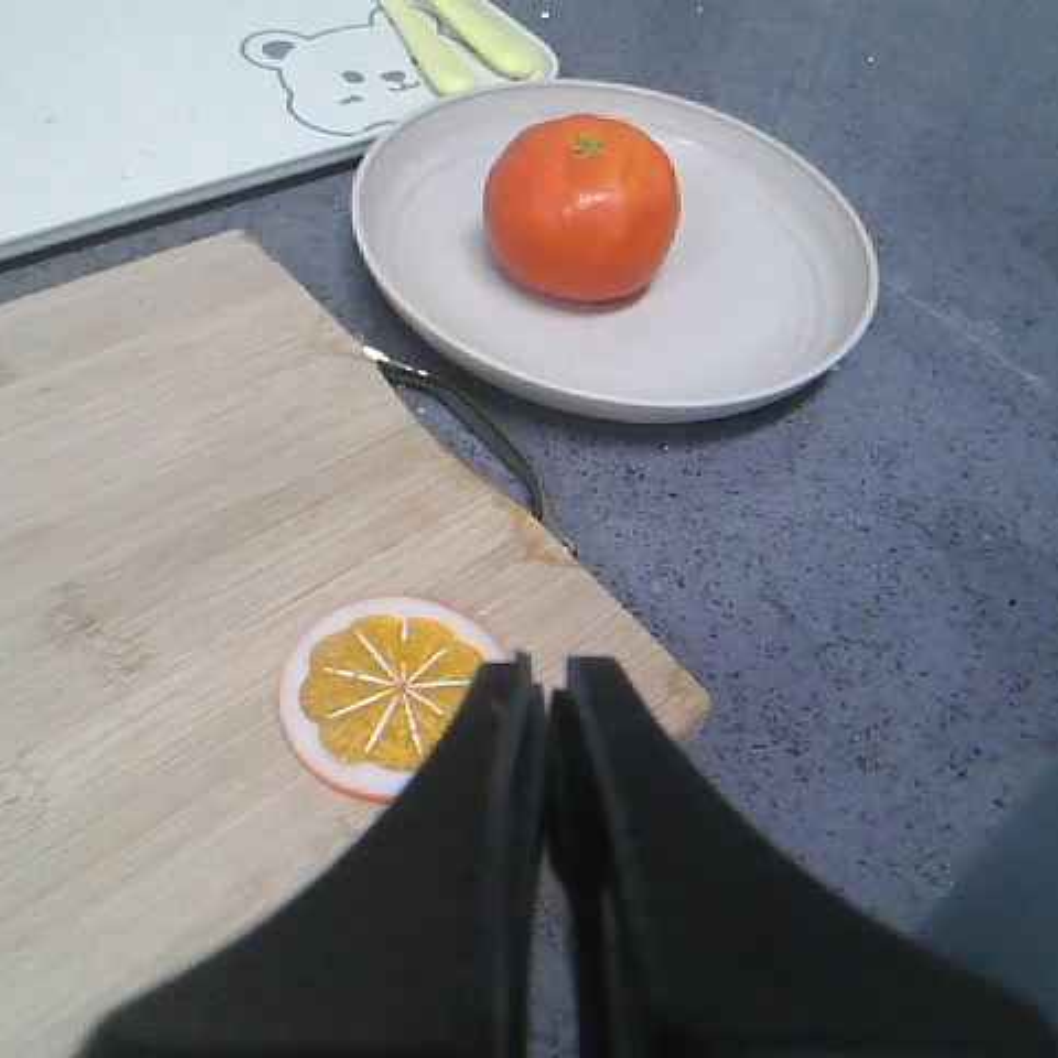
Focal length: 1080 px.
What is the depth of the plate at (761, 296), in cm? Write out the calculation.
Real span ~ 19.4 cm
Opposite edges: (356, 181), (869, 321)
Span in pixels = sqrt((869 - 356)**2 + (321 - 181)**2) = 532 px
Depth = focal length * real span / span in pixels = 1080 * 19.4 / 532 = 39.4 cm
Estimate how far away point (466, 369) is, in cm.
38.5
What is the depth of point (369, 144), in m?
0.453
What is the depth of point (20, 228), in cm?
37.5
